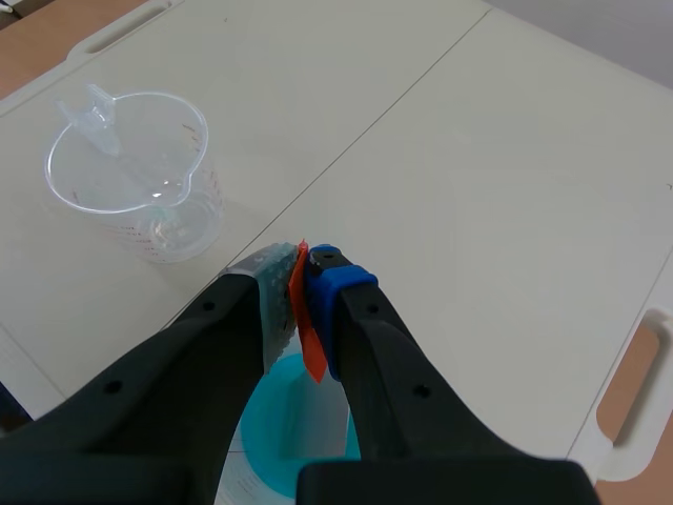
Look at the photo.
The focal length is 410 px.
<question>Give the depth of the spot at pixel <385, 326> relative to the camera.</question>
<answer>0.082 metres.</answer>
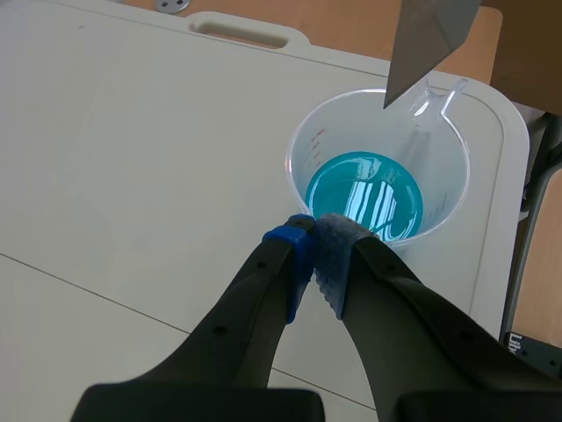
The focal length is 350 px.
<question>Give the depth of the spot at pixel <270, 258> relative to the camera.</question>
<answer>0.096 metres.</answer>
